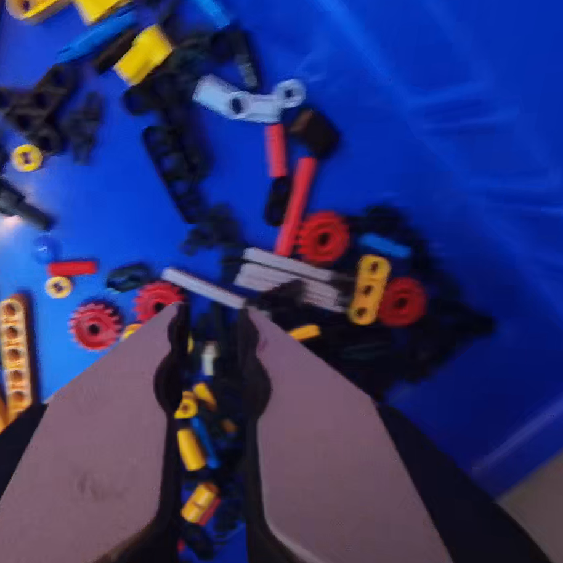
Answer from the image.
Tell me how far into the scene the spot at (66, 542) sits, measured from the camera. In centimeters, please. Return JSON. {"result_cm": 6.1}
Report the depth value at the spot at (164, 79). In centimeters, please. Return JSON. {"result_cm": 15.0}
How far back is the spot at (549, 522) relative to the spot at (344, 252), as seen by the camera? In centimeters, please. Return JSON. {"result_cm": 4.8}
